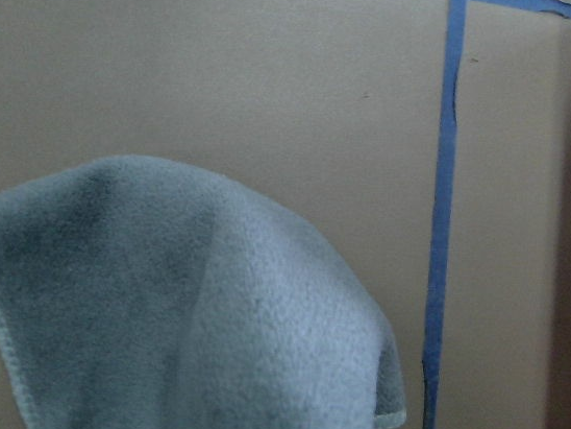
### What's the spatial distance between point 117,149 and point 146,111? Answer in centimeters. Return JSON.
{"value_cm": 2.2}

### Between point 138,398 and point 499,370, which is at greater depth? Return JSON.
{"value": "point 499,370"}

### Estimate how far from the lens point 387,176 is. Answer in centimeters. Return JSON.
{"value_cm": 23.9}

### Distance to point 457,106 exceeds distance to point 14,356 by how much? Answer in centimeters. Return JSON.
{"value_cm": 3.8}

### Estimate depth: point 146,111. Answer in centimeters. Return JSON.
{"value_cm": 22.2}

